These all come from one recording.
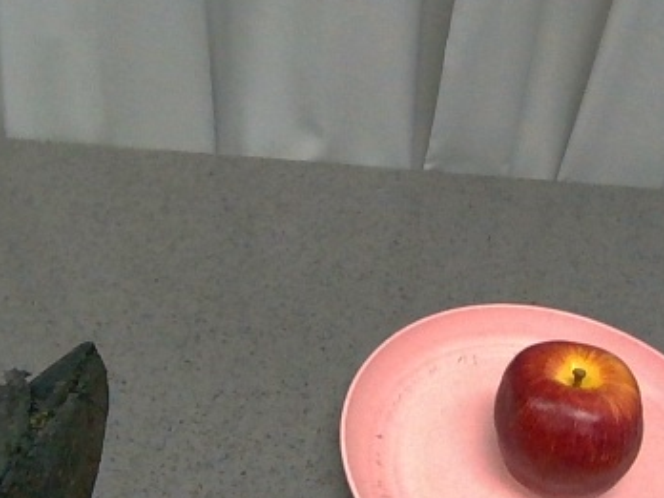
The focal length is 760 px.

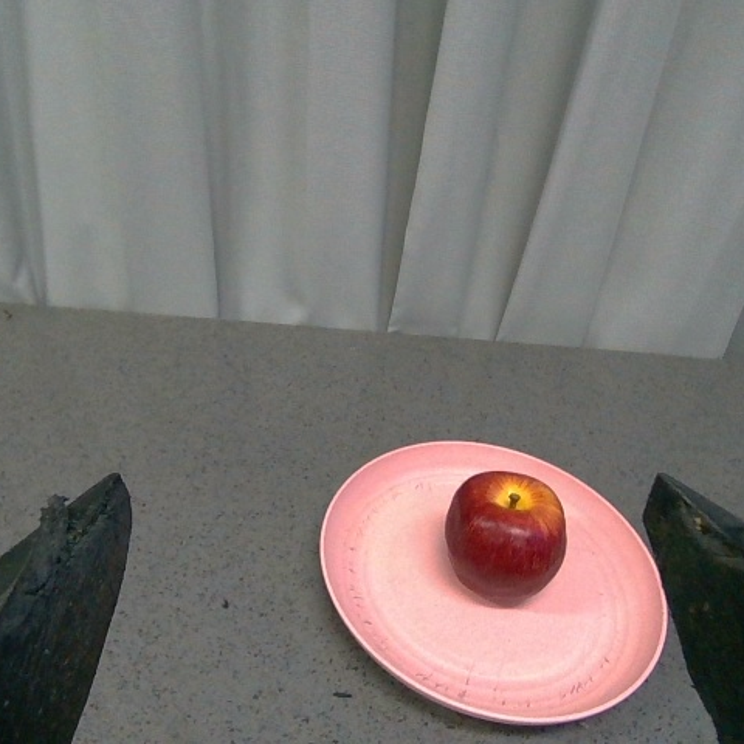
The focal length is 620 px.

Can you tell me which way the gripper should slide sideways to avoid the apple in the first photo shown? left
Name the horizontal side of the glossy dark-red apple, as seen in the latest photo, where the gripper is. left
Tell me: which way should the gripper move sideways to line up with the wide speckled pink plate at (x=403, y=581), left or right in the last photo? right
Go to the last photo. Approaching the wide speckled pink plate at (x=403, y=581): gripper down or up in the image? down
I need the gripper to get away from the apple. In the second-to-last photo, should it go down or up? up
